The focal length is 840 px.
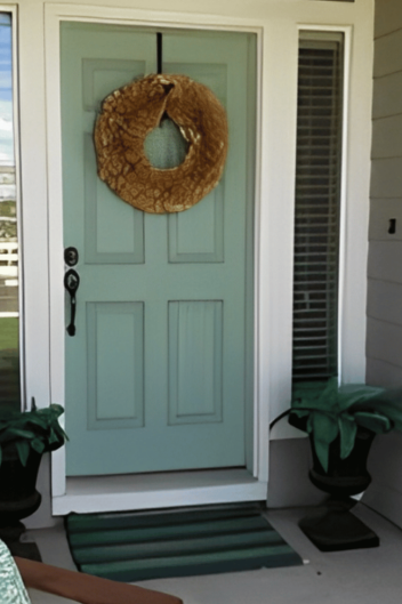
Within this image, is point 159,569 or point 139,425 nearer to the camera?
point 159,569

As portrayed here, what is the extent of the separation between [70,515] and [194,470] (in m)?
0.59

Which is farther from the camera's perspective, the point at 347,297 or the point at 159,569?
the point at 347,297

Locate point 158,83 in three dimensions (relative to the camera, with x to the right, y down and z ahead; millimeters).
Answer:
(-174, -885, 3393)

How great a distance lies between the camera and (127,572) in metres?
3.04

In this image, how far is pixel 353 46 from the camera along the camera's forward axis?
3.55m

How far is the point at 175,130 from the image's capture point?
3.47 meters

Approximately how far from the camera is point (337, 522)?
3383mm

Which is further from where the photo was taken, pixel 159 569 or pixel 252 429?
pixel 252 429

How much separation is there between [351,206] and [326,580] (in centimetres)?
154

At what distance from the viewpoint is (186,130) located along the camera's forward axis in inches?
135

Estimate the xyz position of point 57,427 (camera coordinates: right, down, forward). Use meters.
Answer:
(-0.54, 0.47, 3.12)

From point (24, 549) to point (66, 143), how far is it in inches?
63.1

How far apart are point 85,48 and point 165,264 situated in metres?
0.94

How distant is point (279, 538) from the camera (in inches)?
133

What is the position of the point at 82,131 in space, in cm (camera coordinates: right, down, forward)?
(-48, -69, 340)

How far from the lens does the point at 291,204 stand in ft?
11.7

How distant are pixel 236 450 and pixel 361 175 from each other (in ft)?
4.32

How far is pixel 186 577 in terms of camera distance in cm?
304

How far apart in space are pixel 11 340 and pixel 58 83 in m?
1.04

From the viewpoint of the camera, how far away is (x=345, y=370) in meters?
3.70
